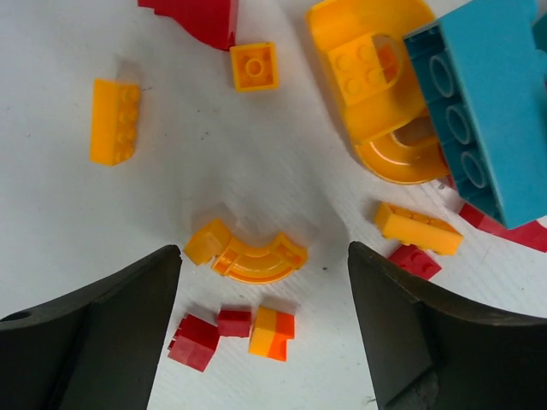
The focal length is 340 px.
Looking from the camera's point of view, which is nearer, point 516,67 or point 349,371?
point 516,67

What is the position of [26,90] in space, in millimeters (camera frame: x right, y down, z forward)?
(-103, -49, 138)

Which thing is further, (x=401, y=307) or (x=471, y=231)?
(x=471, y=231)

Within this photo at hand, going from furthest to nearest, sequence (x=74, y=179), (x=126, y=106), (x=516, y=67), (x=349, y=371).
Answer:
(x=349, y=371) → (x=74, y=179) → (x=126, y=106) → (x=516, y=67)

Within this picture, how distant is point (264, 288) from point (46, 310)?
10.0 centimetres

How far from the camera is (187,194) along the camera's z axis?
0.150 meters

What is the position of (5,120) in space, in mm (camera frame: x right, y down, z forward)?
(-116, -37, 143)

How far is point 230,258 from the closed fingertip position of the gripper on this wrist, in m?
0.015

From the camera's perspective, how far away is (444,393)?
0.224ft

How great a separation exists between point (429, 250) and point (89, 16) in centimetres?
17.1

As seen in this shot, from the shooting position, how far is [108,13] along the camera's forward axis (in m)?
0.127

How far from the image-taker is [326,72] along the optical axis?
0.118 meters

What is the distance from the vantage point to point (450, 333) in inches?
2.47

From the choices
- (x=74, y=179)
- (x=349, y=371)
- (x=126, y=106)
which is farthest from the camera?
(x=349, y=371)

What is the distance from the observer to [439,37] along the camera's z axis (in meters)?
0.091

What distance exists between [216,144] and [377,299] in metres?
0.087

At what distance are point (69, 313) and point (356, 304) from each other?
100mm

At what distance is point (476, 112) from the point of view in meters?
0.089

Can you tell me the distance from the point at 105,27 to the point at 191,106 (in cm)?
4.3

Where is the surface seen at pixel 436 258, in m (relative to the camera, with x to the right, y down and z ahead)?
(0.074, 0.023, 0.154)

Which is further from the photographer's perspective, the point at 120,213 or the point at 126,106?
the point at 120,213

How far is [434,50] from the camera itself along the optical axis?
0.326ft

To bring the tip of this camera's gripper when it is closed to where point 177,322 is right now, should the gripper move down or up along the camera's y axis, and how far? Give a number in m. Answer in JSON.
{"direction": "down", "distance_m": 0.041}

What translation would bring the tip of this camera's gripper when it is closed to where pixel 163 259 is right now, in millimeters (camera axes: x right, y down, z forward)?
(-37, 0, -21)

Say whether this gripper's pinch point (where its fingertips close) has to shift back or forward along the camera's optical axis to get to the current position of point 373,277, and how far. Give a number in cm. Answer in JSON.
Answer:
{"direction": "back", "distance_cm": 3.9}

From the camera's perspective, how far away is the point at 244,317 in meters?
0.166

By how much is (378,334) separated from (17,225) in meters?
0.168
